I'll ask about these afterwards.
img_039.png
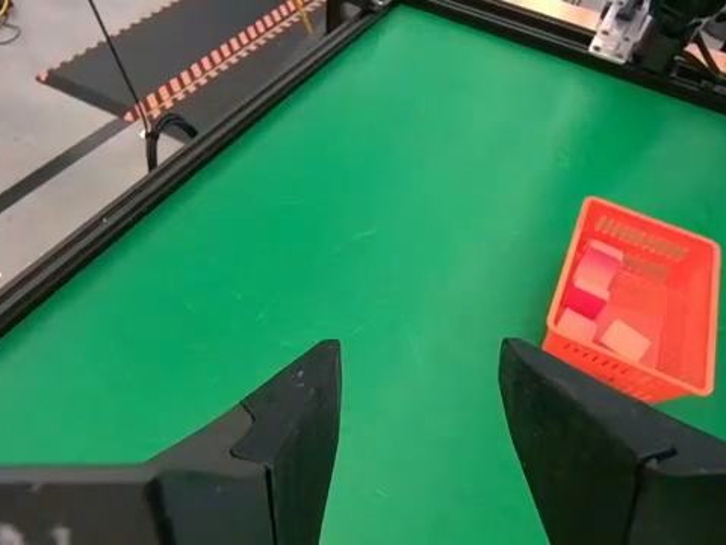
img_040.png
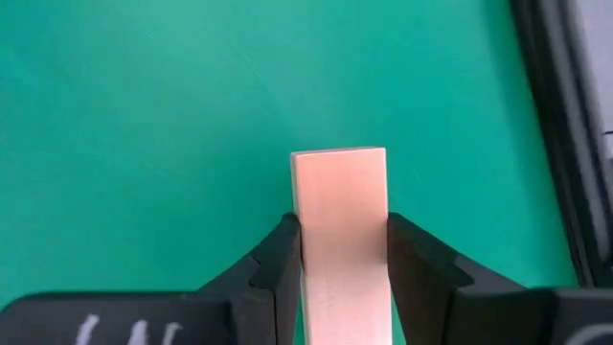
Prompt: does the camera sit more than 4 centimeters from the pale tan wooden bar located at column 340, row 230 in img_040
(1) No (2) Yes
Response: 2

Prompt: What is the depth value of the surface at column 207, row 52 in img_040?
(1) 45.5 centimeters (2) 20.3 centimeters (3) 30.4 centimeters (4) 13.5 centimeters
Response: 4

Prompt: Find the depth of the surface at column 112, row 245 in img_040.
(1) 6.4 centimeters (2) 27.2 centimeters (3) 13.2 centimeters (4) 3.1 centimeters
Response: 3

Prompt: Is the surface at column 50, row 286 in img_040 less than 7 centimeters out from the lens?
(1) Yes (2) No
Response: 2

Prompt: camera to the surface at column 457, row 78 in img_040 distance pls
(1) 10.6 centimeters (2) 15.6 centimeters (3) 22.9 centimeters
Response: 2

